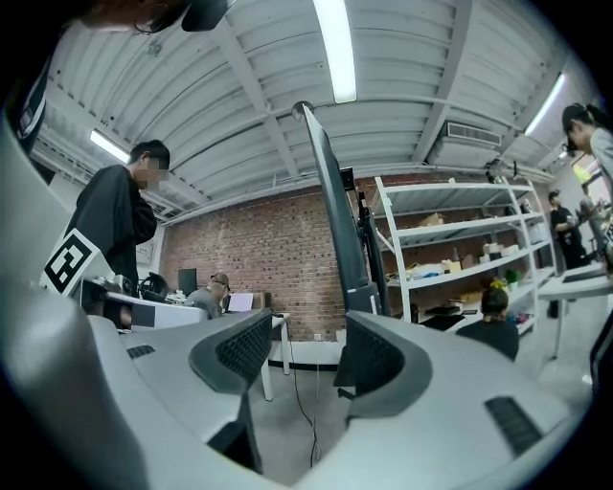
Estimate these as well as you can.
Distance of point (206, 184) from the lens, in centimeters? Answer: Approximately 222.3 cm.
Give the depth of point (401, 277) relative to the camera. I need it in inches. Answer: Approximately 36.3 in.
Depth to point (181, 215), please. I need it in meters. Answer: Approximately 2.589 m.
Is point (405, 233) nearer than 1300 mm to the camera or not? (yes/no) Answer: Yes.
